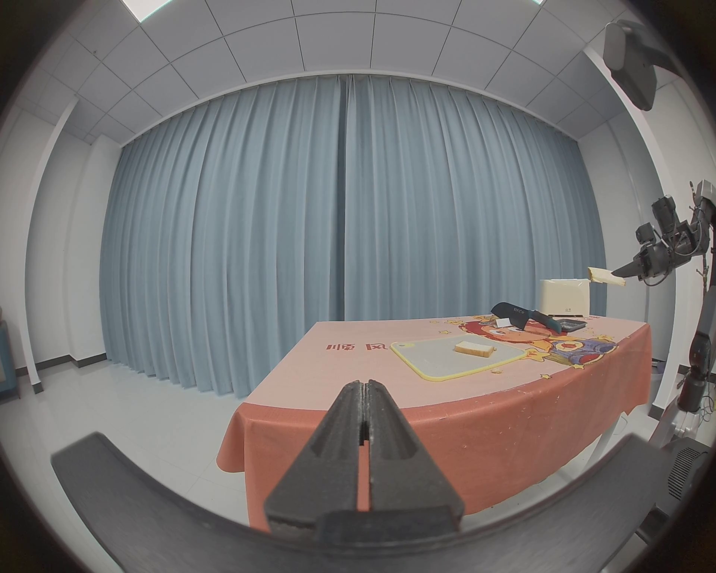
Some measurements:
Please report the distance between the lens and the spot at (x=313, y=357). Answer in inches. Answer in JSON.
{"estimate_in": 15.3}
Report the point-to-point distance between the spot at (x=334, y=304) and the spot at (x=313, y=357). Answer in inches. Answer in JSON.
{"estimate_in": 34.4}
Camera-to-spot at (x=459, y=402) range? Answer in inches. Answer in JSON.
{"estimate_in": 8.2}
